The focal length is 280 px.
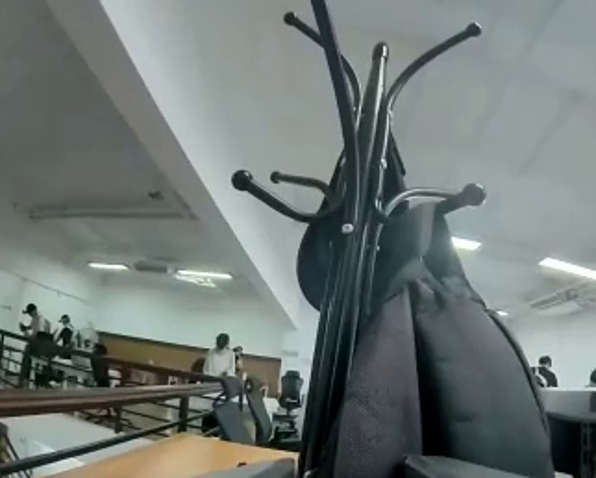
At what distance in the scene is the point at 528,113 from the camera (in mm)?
2206

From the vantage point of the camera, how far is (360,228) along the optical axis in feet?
0.911

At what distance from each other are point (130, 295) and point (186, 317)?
139.5 cm

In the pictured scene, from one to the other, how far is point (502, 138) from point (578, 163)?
3.402 ft

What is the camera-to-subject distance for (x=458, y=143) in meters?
2.791

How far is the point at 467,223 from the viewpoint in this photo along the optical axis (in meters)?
3.731

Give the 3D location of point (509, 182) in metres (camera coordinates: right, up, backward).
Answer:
(2.526, 0.852, -2.928)

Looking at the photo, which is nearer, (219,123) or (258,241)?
(219,123)

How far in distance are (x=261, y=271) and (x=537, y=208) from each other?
3.701m

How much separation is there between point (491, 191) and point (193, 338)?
5.979 metres

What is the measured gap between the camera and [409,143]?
2.980 meters

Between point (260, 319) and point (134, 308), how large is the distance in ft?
9.213

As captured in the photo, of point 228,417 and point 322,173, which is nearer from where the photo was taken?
point 228,417

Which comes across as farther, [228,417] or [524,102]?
[524,102]

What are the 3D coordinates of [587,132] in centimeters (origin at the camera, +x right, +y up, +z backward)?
(283.2, 136.2, -202.2)

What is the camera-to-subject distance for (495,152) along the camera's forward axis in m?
2.703

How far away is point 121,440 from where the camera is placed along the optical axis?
3.224 ft

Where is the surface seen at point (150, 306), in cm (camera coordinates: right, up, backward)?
(-323.7, -131.0, -582.7)

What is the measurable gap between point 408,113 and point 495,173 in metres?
1.311

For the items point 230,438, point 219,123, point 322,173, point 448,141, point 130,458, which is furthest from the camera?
point 322,173

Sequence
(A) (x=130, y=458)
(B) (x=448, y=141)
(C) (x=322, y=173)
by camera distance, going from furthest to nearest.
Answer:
1. (C) (x=322, y=173)
2. (B) (x=448, y=141)
3. (A) (x=130, y=458)

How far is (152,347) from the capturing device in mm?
5649

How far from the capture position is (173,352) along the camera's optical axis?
561.5cm
